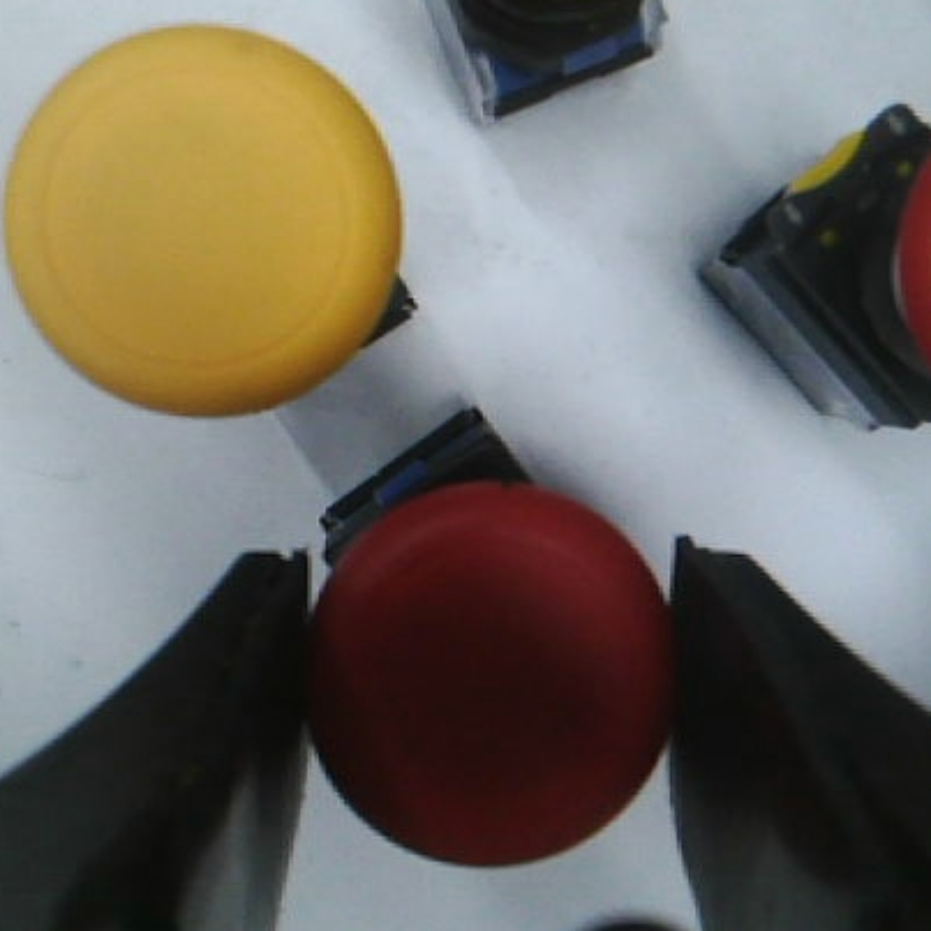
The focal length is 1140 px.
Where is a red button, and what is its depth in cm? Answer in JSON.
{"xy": [490, 684], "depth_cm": 11.0}
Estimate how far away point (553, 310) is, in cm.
19.0
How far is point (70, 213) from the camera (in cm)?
10.9
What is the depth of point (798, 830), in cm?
7.7
